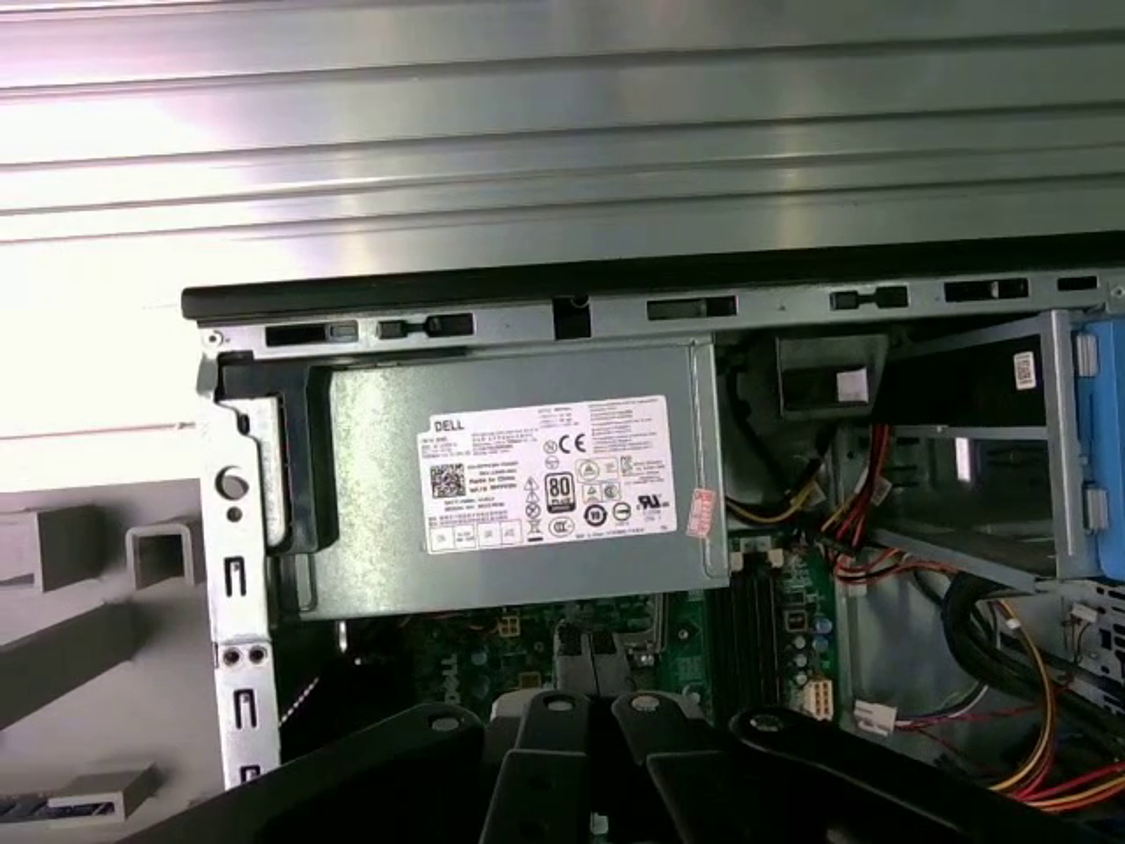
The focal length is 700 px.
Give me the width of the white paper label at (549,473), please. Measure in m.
The white paper label at (549,473): about 0.042 metres.
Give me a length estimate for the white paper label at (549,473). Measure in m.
That's around 0.077 metres.
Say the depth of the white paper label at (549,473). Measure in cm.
21.6 centimetres from the camera.
